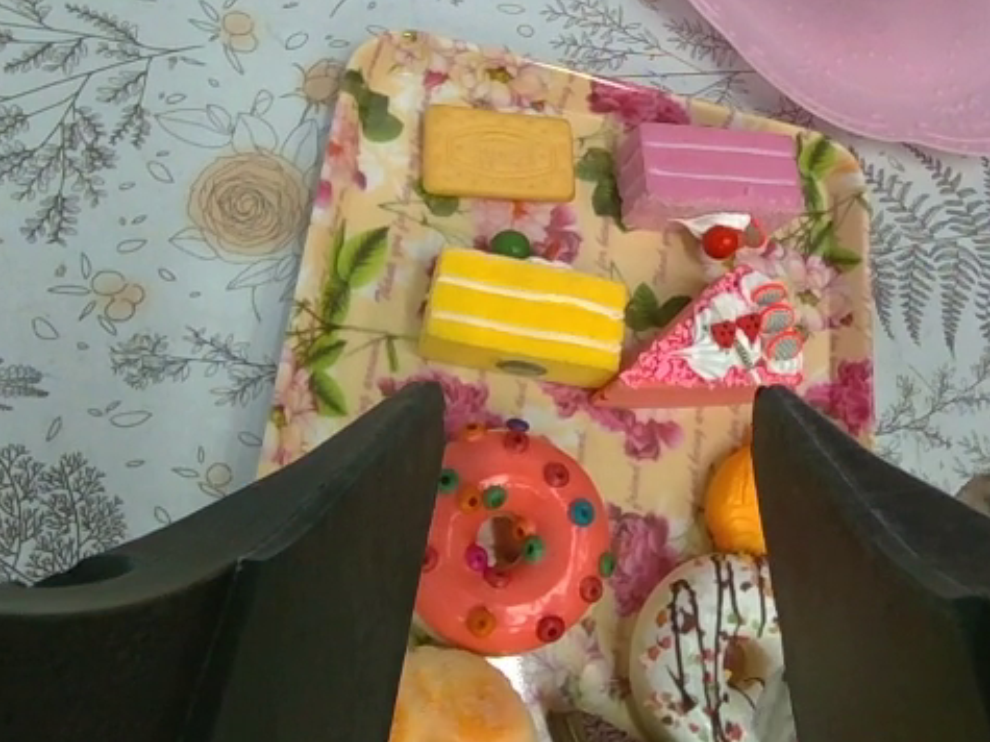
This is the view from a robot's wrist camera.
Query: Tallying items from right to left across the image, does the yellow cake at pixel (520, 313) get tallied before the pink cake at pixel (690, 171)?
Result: no
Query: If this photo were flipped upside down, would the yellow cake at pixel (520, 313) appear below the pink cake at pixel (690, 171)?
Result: no
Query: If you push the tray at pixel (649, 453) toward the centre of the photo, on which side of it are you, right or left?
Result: right
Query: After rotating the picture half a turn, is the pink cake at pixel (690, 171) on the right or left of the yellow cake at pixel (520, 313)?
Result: left
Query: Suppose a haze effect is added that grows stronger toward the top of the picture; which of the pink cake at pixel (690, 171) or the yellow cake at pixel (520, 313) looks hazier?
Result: the pink cake
